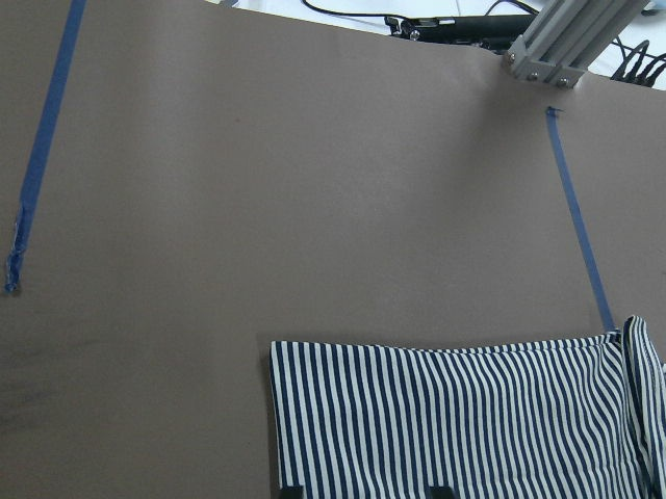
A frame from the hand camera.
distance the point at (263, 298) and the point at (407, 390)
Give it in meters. 0.105
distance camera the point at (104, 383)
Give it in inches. 10.2
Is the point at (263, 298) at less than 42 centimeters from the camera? Yes.
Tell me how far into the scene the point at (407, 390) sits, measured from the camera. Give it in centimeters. 29.8
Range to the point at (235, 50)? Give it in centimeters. 38.0
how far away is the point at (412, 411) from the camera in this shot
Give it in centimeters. 29.3
